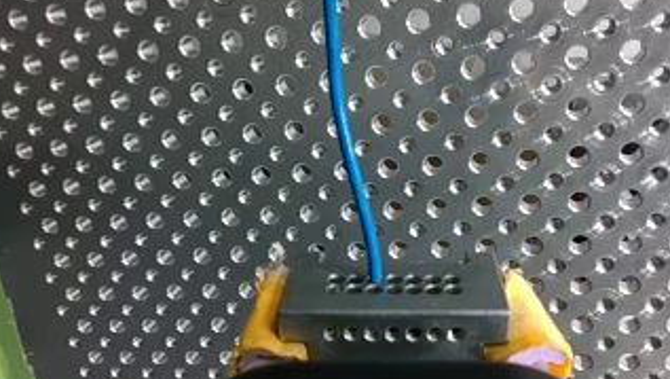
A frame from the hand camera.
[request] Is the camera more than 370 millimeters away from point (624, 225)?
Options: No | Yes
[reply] No
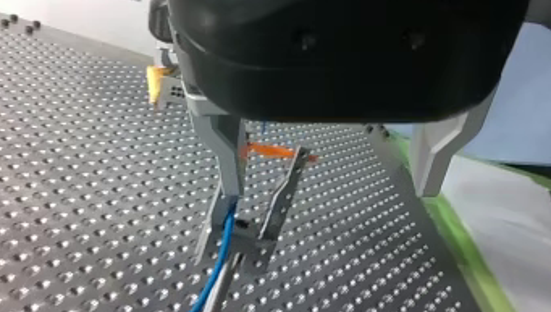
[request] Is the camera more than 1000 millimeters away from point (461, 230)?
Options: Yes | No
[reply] No
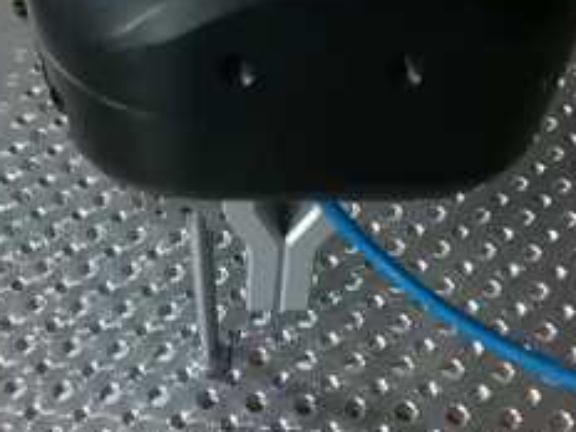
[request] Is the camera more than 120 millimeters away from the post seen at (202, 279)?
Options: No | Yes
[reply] Yes
